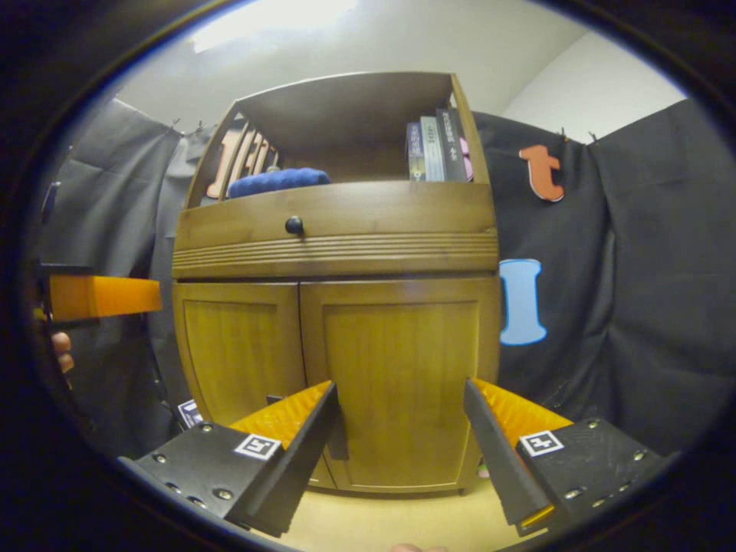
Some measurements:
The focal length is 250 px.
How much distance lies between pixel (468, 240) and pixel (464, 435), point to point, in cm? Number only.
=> 33.6
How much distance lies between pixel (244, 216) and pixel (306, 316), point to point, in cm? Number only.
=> 20.3
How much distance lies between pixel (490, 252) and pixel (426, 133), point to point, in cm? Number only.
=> 40.6
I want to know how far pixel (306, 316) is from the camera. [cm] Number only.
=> 32.0
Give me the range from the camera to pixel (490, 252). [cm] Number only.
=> 29.5
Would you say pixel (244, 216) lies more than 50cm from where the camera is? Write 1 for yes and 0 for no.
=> 0
